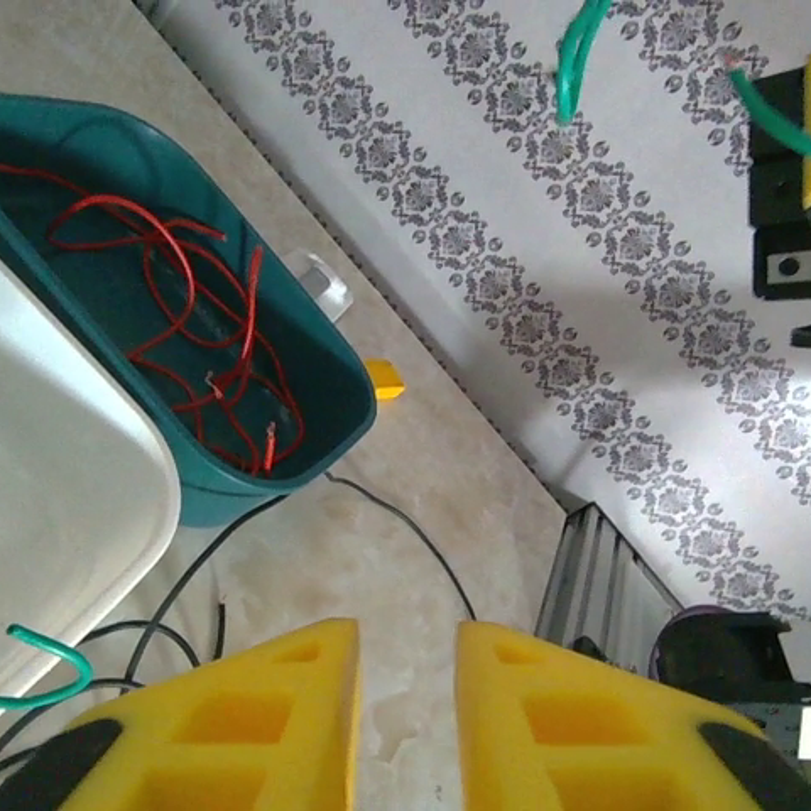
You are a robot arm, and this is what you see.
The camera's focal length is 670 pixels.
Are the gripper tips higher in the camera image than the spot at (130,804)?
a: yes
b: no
a
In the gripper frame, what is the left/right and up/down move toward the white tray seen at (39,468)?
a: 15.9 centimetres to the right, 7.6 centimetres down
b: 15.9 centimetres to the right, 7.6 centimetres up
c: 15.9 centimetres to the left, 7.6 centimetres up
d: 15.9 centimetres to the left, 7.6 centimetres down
d
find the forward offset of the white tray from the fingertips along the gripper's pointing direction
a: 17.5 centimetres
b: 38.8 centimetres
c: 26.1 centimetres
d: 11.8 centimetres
a
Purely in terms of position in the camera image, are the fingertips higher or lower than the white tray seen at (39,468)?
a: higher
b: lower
b
